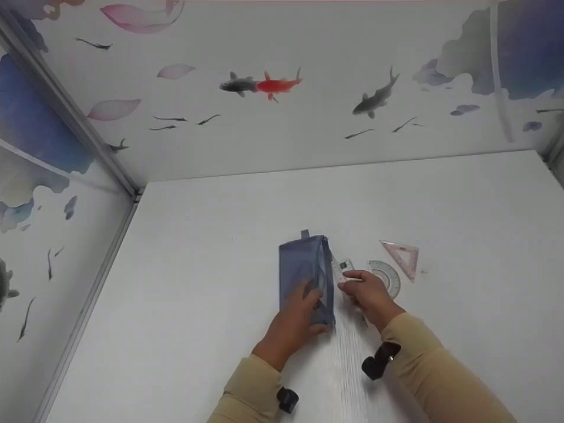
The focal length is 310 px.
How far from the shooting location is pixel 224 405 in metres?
0.441

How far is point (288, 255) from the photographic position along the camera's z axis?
721 millimetres

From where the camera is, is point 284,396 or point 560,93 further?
point 560,93

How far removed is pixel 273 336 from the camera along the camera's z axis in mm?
515

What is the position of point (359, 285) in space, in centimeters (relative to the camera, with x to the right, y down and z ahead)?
(14.0, 13.2, 55.3)

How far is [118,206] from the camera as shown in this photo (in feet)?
3.155

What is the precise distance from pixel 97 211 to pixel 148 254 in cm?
17.4

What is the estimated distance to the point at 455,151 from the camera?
2.657 ft

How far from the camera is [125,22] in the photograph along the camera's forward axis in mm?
628

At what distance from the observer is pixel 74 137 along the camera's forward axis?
794 mm

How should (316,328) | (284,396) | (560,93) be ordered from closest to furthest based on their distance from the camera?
(284,396), (316,328), (560,93)

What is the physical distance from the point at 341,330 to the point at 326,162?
1.442 feet

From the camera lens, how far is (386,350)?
0.464m

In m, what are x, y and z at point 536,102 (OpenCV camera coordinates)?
(0.606, -0.260, 0.713)

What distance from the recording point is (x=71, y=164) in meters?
0.783

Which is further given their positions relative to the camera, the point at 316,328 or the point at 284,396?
the point at 316,328

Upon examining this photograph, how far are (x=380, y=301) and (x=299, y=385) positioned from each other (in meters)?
0.216

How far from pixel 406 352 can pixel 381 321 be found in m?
0.065

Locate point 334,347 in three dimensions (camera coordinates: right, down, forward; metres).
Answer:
(0.100, 0.258, 0.586)

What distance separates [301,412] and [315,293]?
199mm

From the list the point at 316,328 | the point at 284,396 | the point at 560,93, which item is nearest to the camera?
the point at 284,396

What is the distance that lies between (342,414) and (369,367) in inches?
3.99

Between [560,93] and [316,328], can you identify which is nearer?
[316,328]
